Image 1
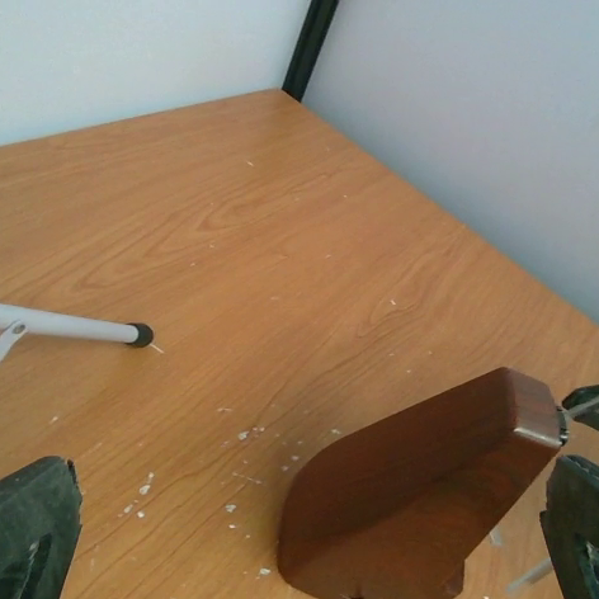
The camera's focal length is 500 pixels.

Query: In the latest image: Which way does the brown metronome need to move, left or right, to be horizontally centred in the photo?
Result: left
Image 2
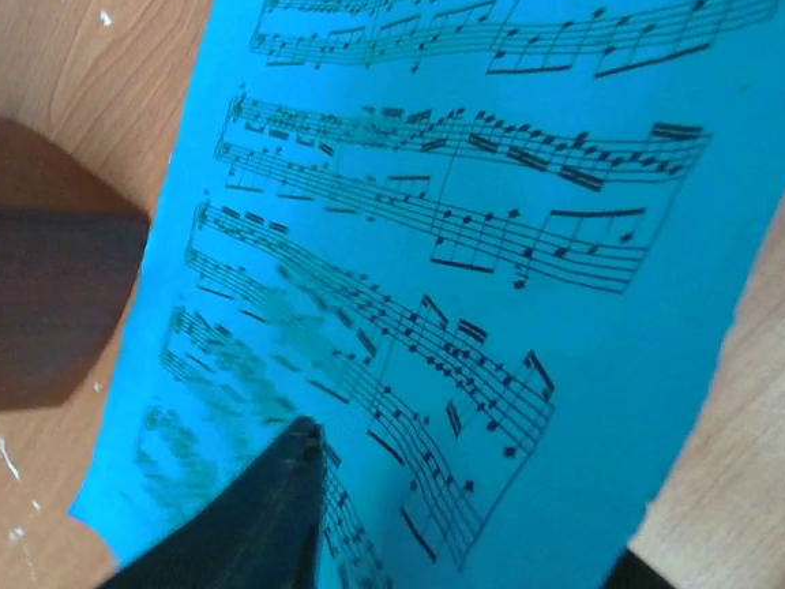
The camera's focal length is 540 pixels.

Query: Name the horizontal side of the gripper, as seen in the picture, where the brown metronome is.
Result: left
